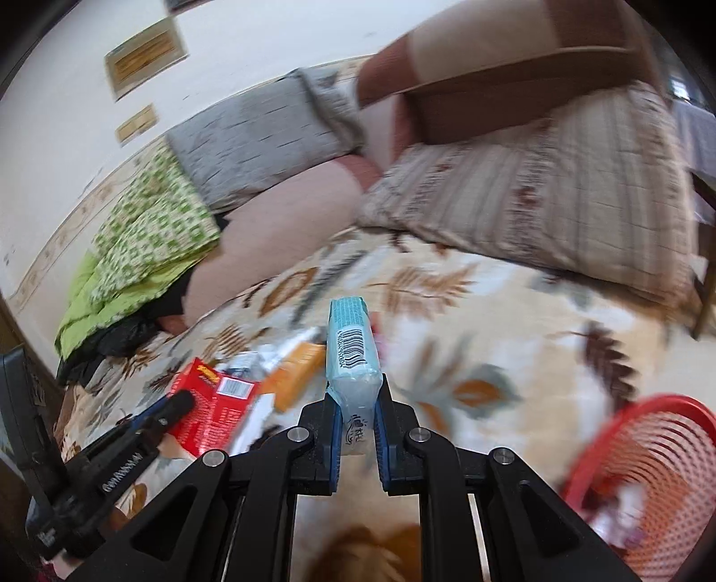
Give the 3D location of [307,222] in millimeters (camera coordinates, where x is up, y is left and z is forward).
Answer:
(234, 124, 705)

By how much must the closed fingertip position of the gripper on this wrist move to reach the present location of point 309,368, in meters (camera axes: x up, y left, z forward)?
(-0.036, 0.054, 0.199)

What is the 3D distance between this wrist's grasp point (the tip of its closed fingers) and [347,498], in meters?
0.140

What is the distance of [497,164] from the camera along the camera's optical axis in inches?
16.60

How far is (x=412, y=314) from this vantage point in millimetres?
358

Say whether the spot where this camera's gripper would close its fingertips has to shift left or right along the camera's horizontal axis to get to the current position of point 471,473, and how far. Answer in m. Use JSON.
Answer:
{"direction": "right", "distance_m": 0.031}

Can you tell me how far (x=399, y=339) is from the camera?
333mm

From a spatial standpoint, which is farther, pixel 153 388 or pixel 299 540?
pixel 153 388

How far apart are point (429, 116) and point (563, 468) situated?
854mm

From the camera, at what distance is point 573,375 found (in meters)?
0.192

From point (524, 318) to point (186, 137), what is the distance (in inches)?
37.11

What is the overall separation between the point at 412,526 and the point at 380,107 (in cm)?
96.6

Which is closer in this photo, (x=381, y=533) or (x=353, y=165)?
(x=381, y=533)

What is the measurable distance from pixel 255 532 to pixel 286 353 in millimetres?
337

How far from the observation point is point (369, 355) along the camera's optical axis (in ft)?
0.350

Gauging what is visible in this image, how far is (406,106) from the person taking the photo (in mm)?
649

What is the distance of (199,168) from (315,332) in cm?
63.9

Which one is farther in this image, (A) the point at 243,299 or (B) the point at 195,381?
(A) the point at 243,299

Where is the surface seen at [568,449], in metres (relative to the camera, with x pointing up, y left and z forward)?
(-0.115, -0.176, 0.152)

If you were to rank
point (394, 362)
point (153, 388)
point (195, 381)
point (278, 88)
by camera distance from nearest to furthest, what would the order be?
1. point (195, 381)
2. point (394, 362)
3. point (153, 388)
4. point (278, 88)

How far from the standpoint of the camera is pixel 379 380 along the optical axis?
0.327ft

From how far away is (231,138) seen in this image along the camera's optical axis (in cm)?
64.4

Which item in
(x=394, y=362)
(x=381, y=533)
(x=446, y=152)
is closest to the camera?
(x=381, y=533)

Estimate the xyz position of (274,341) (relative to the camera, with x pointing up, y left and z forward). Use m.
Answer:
(-0.052, 0.128, 0.432)

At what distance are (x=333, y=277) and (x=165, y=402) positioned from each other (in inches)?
15.87

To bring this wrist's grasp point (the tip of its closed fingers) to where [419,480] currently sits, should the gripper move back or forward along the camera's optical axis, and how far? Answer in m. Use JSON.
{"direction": "back", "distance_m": 0.070}

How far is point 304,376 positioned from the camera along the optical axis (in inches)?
12.68
